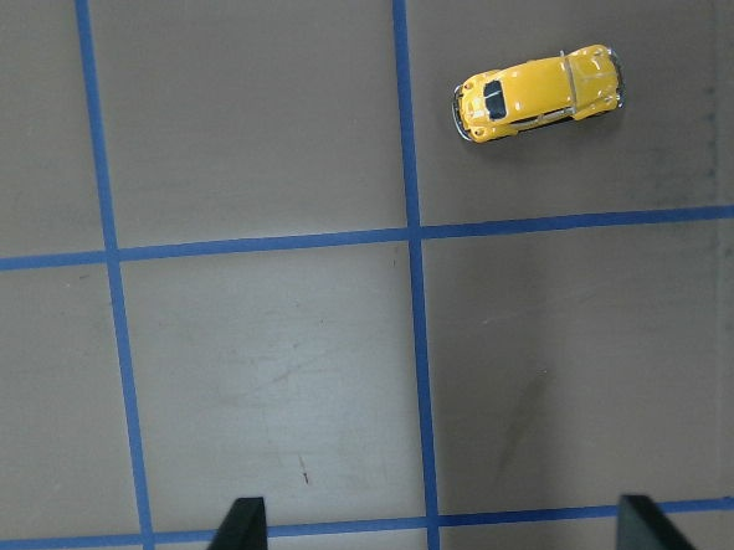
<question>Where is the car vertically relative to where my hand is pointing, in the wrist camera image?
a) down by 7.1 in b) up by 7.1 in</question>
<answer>b</answer>
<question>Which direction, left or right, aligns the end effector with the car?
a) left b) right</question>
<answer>b</answer>
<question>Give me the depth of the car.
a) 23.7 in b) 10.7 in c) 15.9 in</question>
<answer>c</answer>
